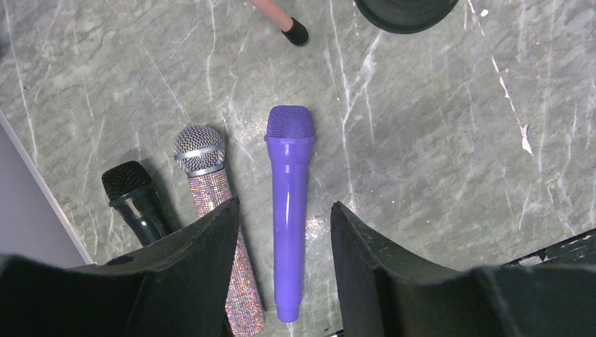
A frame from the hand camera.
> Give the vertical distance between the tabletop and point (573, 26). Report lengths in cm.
0.0 cm
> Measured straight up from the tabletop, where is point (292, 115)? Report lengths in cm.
4.0 cm
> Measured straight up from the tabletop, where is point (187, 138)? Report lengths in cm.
4.4 cm
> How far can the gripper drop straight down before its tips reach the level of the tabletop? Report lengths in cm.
18.5 cm
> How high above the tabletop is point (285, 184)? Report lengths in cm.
3.9 cm
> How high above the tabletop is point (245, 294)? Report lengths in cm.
3.2 cm
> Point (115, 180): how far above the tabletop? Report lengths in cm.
4.3 cm
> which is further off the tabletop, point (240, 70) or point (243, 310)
Point (243, 310)
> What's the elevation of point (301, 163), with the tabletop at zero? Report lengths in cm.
3.7 cm
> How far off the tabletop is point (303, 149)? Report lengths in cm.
4.0 cm
